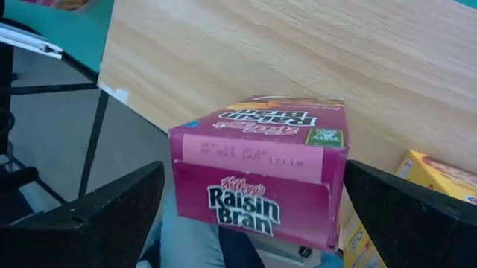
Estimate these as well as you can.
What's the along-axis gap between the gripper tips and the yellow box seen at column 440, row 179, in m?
0.021 m
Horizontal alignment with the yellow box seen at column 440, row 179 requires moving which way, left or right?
right
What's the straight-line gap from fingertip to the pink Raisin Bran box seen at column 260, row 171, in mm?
16 mm
